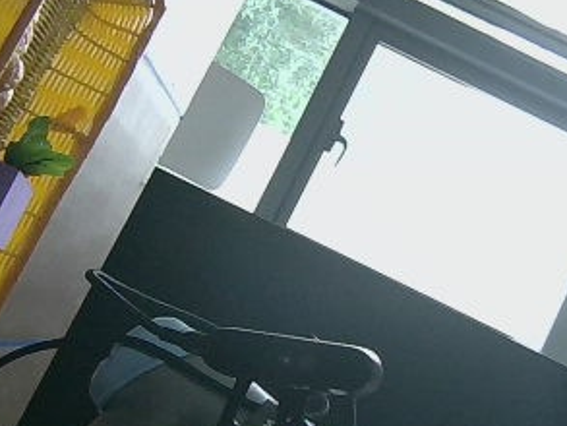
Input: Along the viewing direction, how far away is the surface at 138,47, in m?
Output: 0.936 m
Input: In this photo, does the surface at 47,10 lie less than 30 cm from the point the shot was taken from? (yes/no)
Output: no
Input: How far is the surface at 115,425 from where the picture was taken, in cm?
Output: 54.0 cm
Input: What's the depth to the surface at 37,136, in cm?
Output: 86.8 cm
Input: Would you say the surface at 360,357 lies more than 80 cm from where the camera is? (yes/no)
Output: no
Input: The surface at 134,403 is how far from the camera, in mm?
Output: 546 mm
